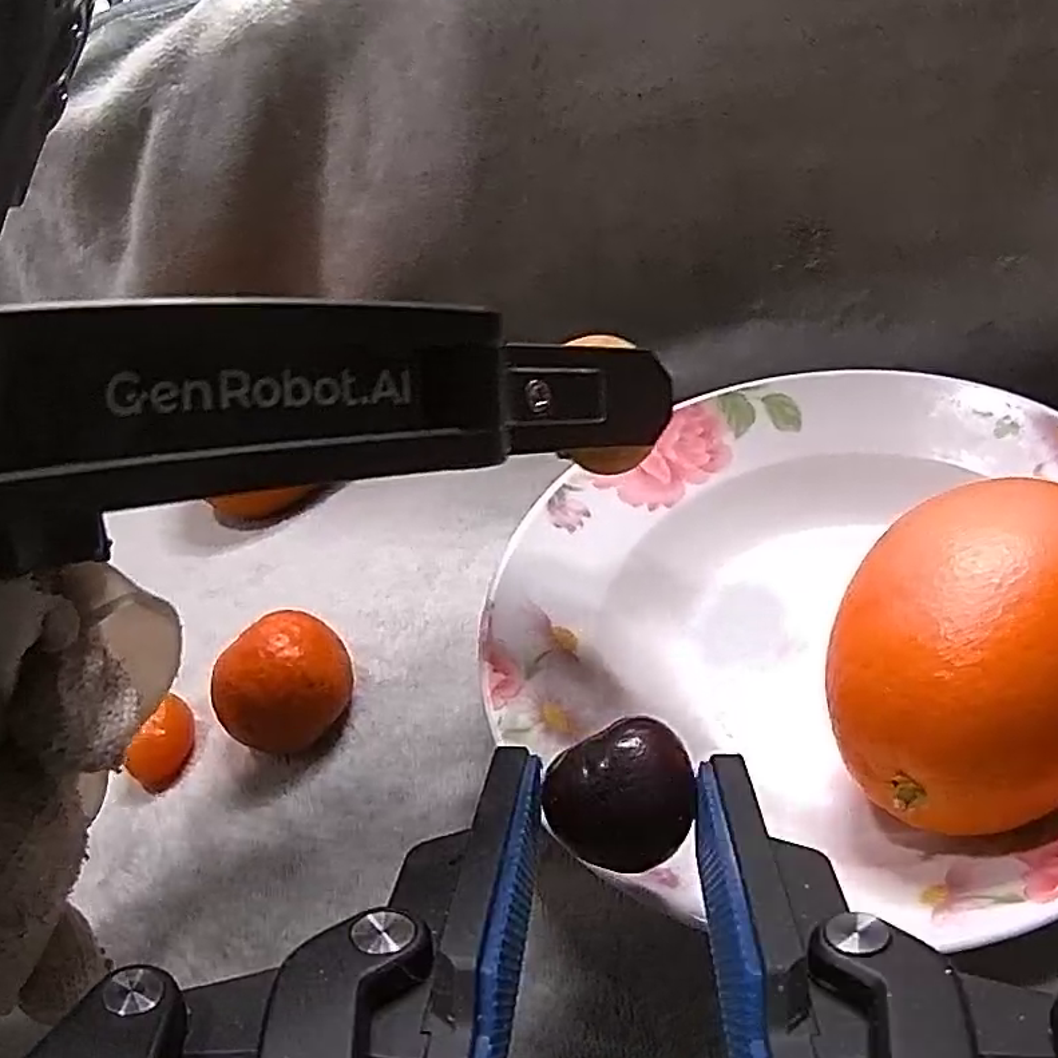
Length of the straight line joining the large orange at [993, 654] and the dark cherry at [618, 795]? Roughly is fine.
7cm
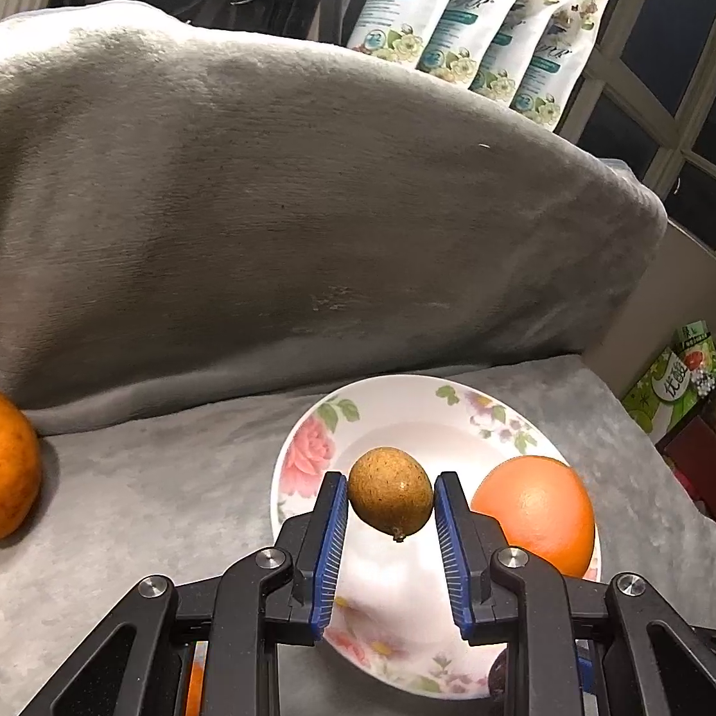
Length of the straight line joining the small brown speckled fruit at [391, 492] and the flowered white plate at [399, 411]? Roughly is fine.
12cm
